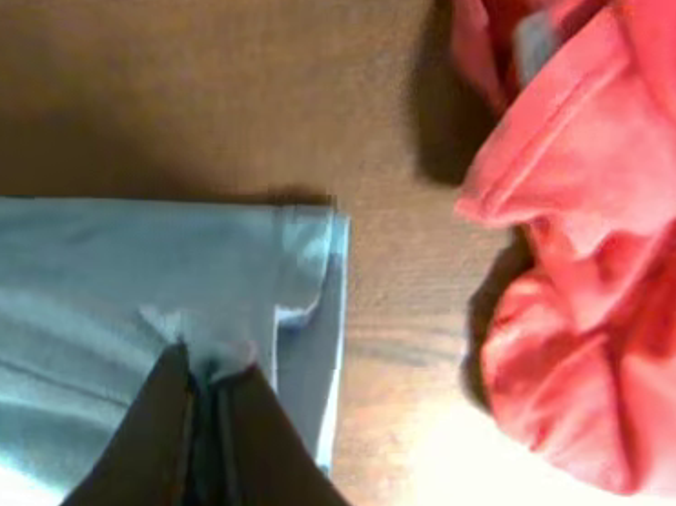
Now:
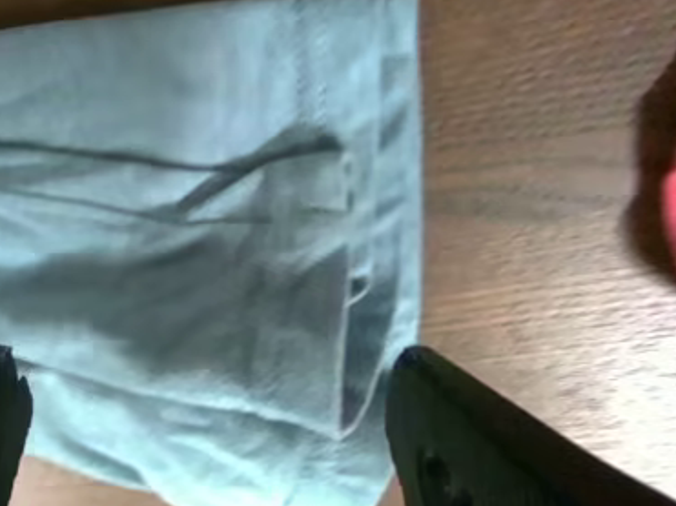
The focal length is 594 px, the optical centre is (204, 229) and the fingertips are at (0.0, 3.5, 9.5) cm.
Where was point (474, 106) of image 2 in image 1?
[377, 289]
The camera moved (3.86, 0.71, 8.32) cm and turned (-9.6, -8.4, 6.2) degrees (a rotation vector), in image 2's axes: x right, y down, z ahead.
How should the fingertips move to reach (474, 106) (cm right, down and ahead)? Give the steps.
In image 1: (377, 289)
Lens distortion: small
Corrected for the turn = (377, 289) rotated by (9.6, 8.4, -6.2) degrees = (477, 165)
Disparity in y = 165 - 106 = 59 px
Pixels from centre = 165 - 229 = -64 px
Depth = (focal length · move down - pixels from centre · move ahead) / disparity = (594 · 0.71 - (-64) · 8.32) / 59 = (421.74 - (-532.48)) / 59 = 954.22 / 59 = 16.2 cm
Right of the camera = (x - centre x) · depth / focal length = (474 - 204) · 16.2 / 594 = 7.4 cm
Down from the camera = (y - centre y) · depth / focal length = (106 - 229) · 16.2 / 594 = -3.4 cm
From the fingertips = (right, down, depth) - fingertips = (7.4, -3.4, 16.2) - (0.0, 3.5, 9.5) = (7.4, -6.9, 6.7) cm
Between the fingers? no
